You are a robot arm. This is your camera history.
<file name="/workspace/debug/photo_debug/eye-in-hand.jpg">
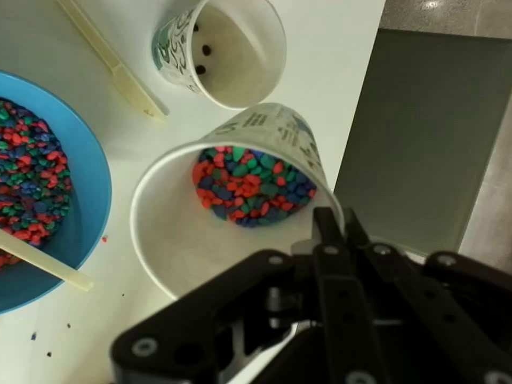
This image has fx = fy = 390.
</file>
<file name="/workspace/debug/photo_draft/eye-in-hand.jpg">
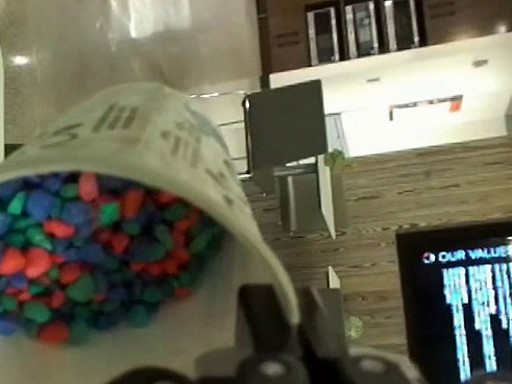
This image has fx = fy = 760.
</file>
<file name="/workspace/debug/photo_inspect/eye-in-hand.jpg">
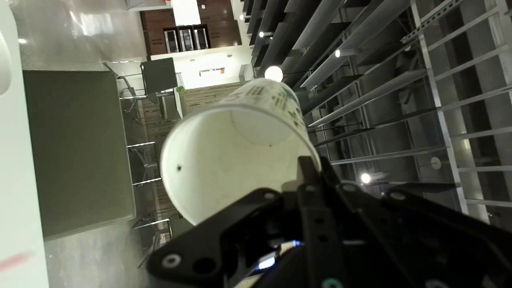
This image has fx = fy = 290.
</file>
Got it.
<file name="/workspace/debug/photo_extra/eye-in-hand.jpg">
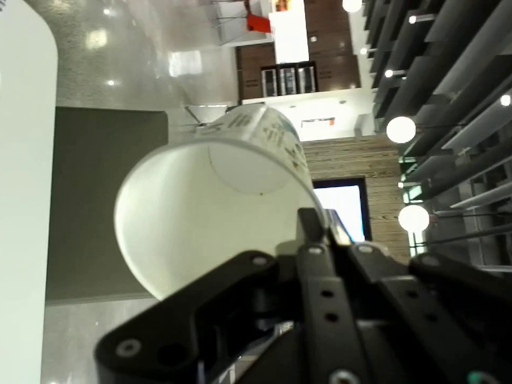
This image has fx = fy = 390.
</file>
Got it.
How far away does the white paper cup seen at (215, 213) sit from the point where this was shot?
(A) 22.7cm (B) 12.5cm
(A)
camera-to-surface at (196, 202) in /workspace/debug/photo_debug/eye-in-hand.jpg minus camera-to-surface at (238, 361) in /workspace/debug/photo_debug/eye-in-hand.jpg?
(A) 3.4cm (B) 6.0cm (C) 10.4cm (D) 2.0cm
(C)
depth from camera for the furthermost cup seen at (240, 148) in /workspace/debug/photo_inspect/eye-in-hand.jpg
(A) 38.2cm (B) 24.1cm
(B)
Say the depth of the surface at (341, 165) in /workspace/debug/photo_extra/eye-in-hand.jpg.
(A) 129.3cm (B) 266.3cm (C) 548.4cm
(C)
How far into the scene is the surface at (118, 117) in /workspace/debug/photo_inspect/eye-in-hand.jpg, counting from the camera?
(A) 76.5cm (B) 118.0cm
(A)
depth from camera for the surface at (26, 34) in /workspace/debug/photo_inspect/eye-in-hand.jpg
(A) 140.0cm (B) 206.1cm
(B)
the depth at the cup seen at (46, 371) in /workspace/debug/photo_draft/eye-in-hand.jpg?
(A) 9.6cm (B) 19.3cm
(B)
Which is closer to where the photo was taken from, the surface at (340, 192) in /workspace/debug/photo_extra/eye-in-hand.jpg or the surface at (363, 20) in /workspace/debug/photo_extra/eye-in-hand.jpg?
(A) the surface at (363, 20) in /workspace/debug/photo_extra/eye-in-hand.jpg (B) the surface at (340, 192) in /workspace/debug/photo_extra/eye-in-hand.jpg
(B)
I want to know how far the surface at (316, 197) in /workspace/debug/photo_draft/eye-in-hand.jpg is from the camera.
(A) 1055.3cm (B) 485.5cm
(B)
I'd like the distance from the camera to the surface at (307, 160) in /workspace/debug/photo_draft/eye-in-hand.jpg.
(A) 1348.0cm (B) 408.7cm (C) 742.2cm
(B)
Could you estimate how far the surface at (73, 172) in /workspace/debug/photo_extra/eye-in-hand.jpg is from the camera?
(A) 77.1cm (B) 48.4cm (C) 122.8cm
(A)
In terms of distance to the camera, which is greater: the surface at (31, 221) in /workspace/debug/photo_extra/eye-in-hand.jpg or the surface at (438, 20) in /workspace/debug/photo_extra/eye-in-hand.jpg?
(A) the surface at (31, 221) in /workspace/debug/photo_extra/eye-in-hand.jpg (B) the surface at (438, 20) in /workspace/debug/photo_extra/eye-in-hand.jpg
(B)
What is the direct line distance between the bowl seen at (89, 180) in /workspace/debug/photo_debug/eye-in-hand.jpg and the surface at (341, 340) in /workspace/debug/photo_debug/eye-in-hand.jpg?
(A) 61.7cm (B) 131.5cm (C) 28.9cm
(C)
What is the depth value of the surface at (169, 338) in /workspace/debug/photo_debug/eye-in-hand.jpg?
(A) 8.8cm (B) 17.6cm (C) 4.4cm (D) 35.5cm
(A)
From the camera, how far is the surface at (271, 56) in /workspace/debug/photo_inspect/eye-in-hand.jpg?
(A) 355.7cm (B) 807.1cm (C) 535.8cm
(C)
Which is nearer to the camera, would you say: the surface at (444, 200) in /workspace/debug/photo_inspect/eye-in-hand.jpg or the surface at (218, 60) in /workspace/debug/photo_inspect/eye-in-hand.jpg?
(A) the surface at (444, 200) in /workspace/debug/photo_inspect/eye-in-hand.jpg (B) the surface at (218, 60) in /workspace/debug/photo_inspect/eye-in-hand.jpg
(A)
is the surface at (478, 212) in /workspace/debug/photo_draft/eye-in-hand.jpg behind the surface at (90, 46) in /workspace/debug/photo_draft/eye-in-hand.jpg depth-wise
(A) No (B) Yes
(B)
